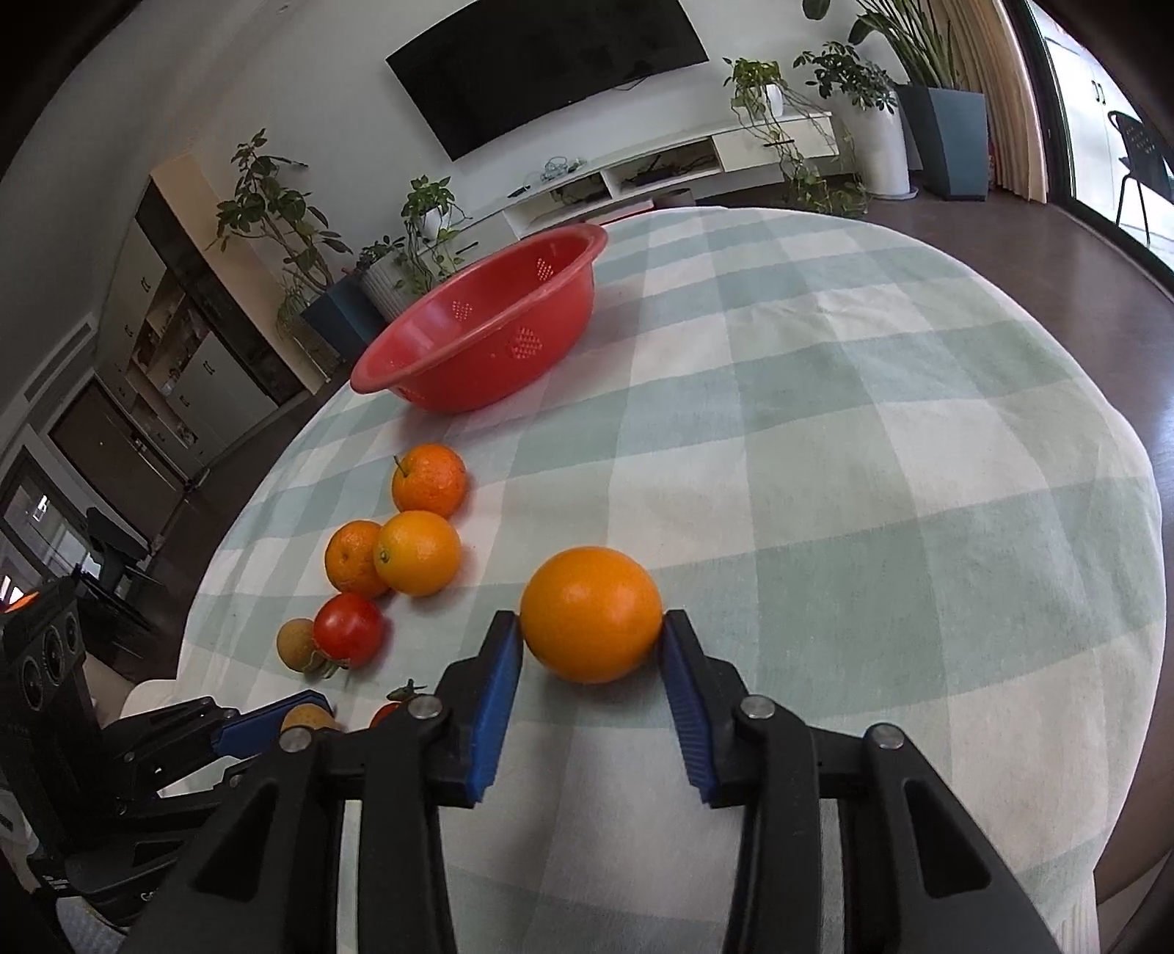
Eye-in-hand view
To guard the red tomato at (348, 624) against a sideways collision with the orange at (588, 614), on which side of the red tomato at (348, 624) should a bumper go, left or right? Right.
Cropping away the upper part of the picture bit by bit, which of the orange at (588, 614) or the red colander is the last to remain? The orange.
